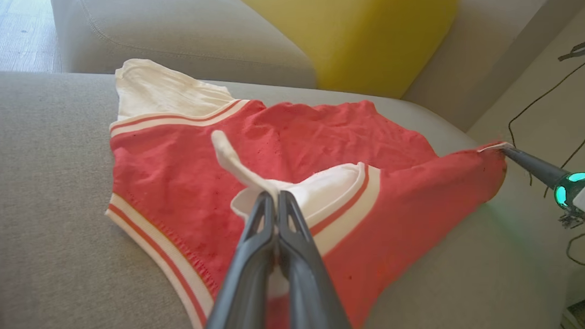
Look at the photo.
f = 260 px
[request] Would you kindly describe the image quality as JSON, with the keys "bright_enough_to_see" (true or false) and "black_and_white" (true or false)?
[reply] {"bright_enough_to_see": true, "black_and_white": false}
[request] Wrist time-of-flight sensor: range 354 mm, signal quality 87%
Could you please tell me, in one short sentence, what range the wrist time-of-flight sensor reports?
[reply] The sensor reports a range of 354 mm.
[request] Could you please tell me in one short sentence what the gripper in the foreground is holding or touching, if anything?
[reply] It appears to be pinching a bit of white fabric.
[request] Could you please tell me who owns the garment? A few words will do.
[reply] Can't tell from the photo.
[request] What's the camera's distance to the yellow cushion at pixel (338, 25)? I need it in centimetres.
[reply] ~75.3 centimetres
